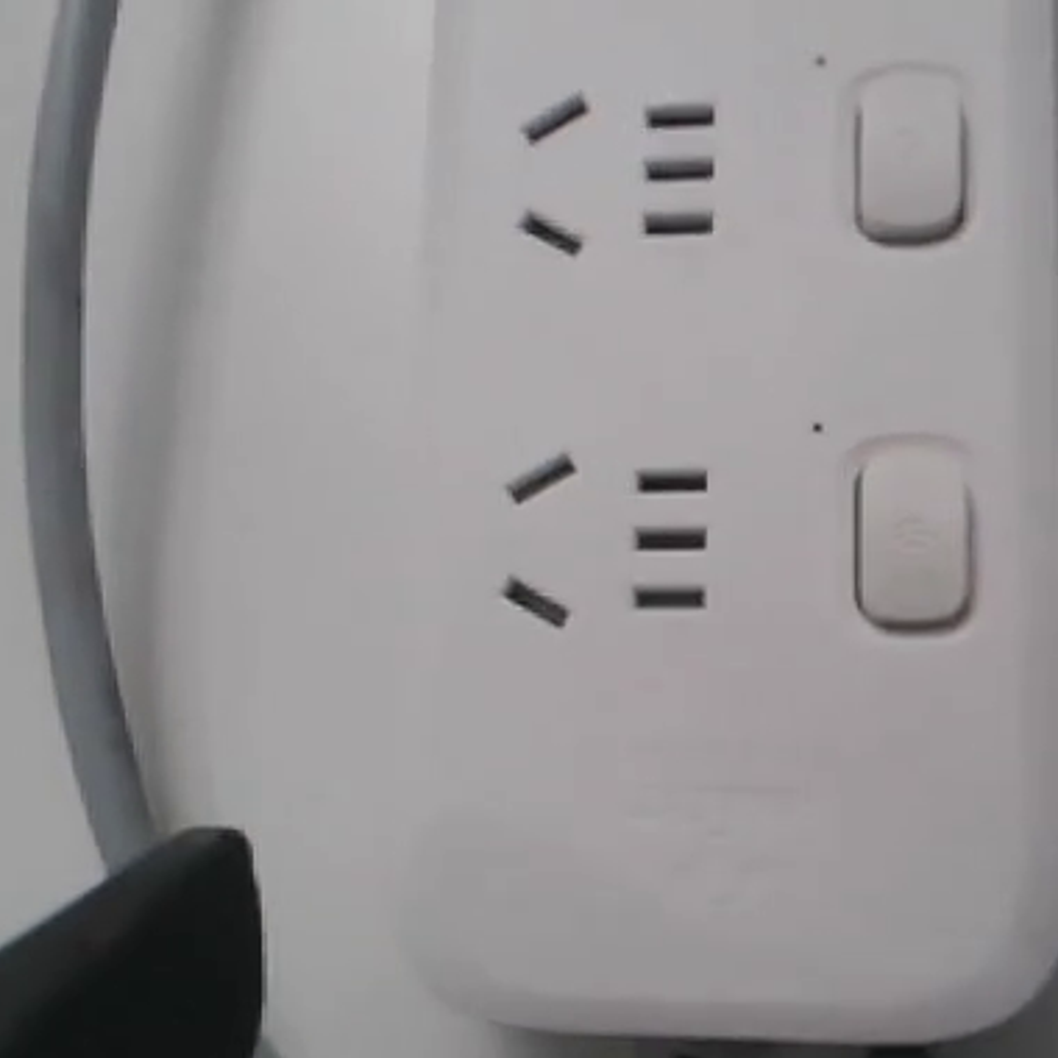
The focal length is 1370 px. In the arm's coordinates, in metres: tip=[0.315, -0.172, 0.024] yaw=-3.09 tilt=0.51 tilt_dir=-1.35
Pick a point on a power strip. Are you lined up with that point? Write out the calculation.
Power strip: at (750, 839)
Going straight down, the gripper lands at: (731, 956)
Gap right in the picture ~ 0.003 m
Gap up in the picture ~ 0.011 m
Picture right, in the arm's axes = (cos(yaw), sin(yaw)) = (cos(-3.09), sin(-3.09)) = (-0.999, -0.052)
Picture up, in the arm's axes = (-sin(yaw), cos(yaw)) = (0.052, -0.999)
Move = gap right * picture right + gap up * picture up = 0.003 * (-0.999, -0.052) + 0.011 * (0.052, -0.999) = (-0.002, -0.011) m
Target = tip + move = (0.315, -0.172) + (-0.002, -0.011) = (0.313, -0.183) m
Length of the move = sqrt((-0.002)**2 + (-0.011)**2) = 0.011 m
Lined up (within 0.02 m)? 0.011 < 0.02, so yes
